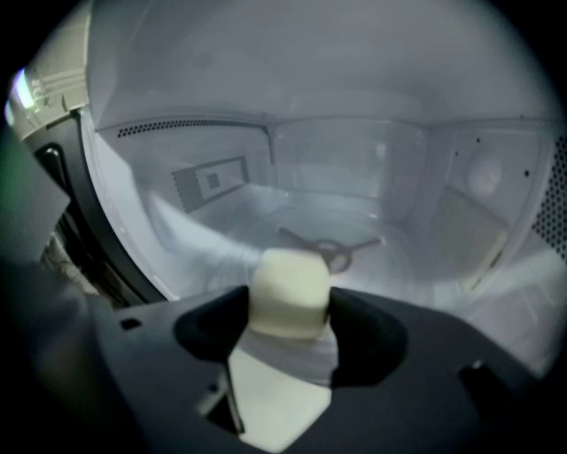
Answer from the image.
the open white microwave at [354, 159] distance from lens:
22 cm
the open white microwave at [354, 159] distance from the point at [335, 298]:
24 cm
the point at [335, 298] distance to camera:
8 cm
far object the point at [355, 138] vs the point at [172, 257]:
the point at [355, 138]
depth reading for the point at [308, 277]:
9 cm
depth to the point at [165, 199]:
12 cm
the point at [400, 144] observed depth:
17 cm
